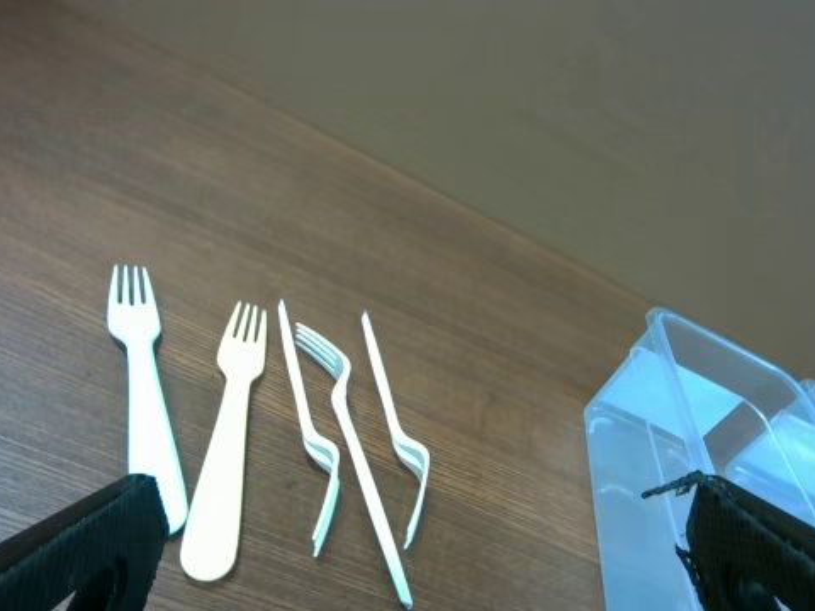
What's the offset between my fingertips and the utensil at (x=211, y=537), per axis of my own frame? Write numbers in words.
Four inches to the left, then five inches down, then four inches forward.
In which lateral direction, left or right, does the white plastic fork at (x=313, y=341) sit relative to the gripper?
Left.
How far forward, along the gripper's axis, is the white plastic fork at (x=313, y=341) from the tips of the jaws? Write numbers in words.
Nine inches.
